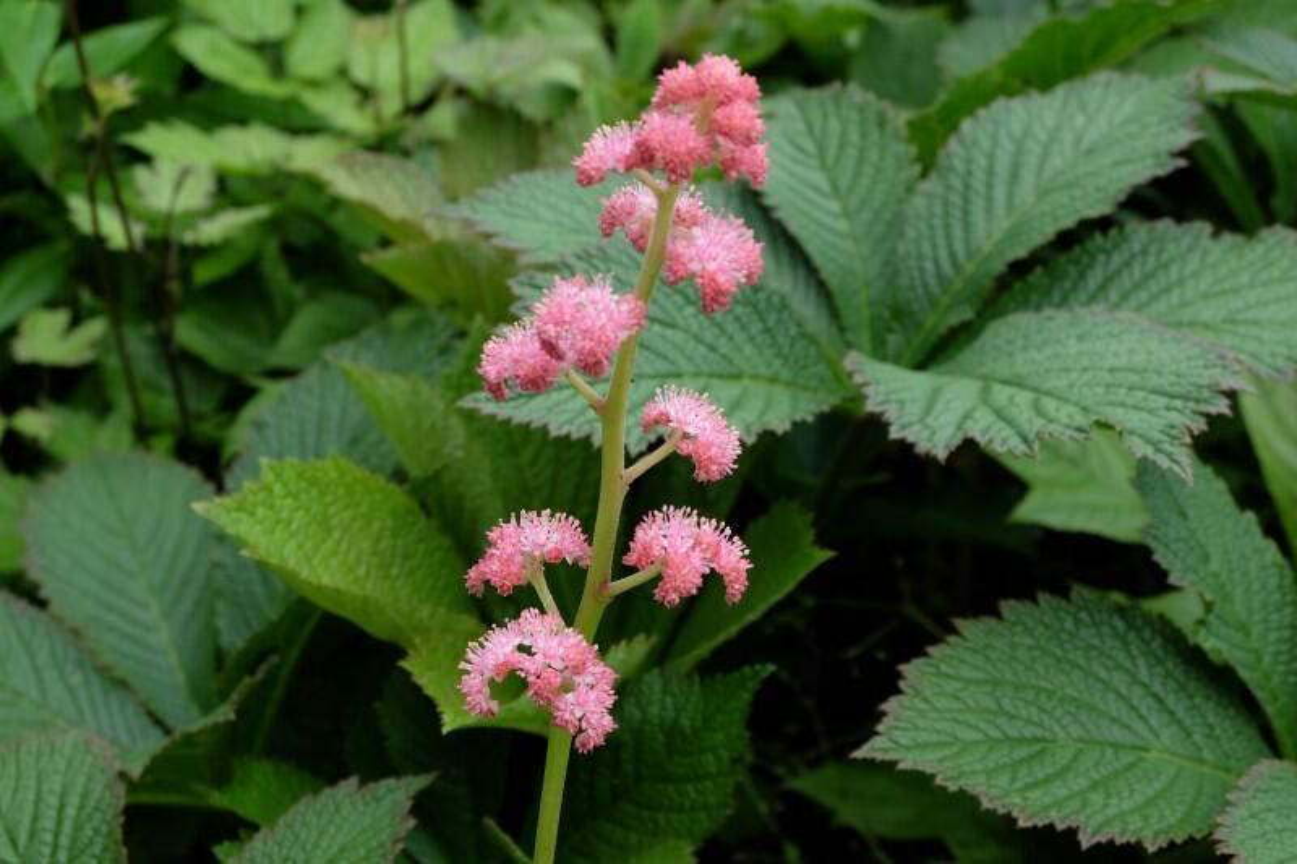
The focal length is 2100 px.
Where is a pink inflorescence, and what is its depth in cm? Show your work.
Location: (686, 128)
Opposite edges: (573, 164), (757, 106)
Span in pixels = sqrt((757 - 573)**2 + (164 - 106)**2) = 193 px
Actual span ~ 6.6 cm
Distance from the camera = focal length * actual span / span in pixels = 2100 * 6.6 / 193 = 71.8 cm
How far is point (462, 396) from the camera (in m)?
1.051
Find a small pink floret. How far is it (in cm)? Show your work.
Location: (543, 675)
Opposite edges: (472, 642), (612, 705)
Span in pixels = sqrt((612 - 472)**2 + (705 - 642)**2) = 154 px
Actual span ~ 5.3 cm
Distance from the camera = focal length * actual span / span in pixels = 2100 * 5.3 / 154 = 72.3 cm
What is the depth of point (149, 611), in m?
1.088
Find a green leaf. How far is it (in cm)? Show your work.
Location: (1075, 723)
Opposite edges: (894, 697), (1263, 756)
Span in pixels = sqrt((1263 - 894)**2 + (756 - 697)**2) = 374 px
Actual span ~ 16.7 cm
Distance from the camera = focal length * actual span / span in pixels = 2100 * 16.7 / 374 = 93.8 cm
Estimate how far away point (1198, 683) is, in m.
0.981
